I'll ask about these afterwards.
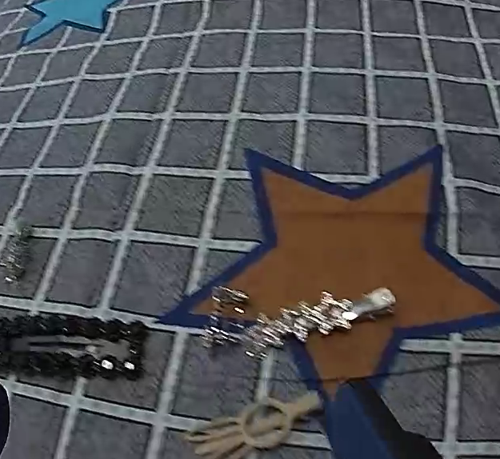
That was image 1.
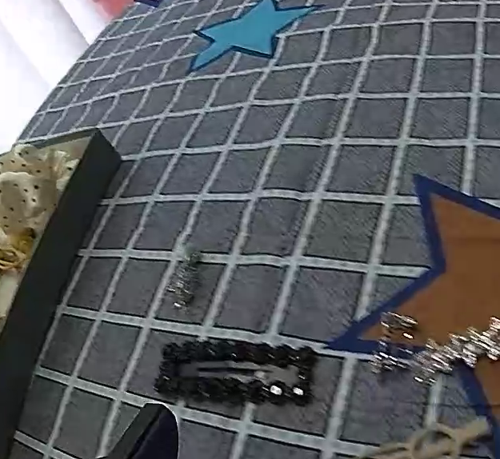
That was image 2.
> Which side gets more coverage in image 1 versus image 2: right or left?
right
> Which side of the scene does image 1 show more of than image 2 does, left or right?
right
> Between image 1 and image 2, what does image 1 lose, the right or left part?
left
